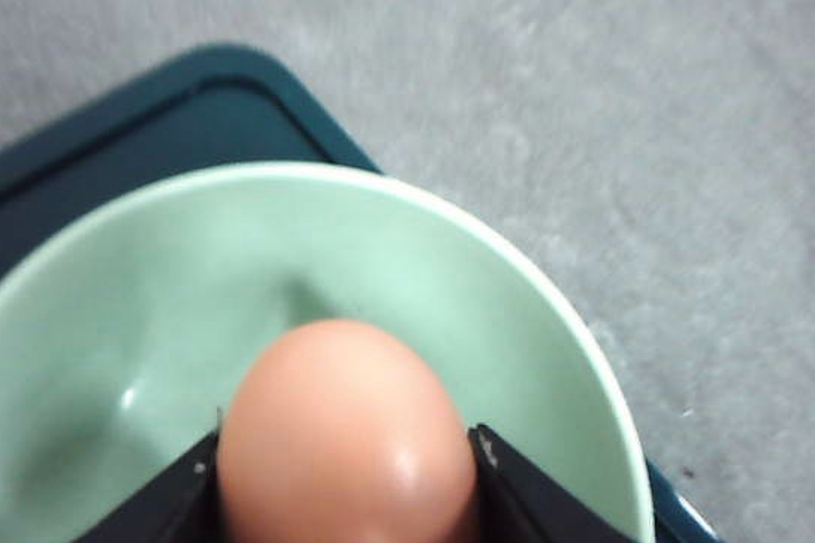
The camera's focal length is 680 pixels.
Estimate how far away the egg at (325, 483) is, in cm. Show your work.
Physical span ≈ 3.9 cm
Endpoints: (219, 488), (475, 478)
Apparent span = √((475 - 219)² + (488 - 478)²) = 256 px
Depth = focal length · physical span / apparent span = 680 · 3.9 / 256 = 10.4 cm
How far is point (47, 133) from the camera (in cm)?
20.4
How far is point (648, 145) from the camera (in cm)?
24.2
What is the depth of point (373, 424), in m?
0.099
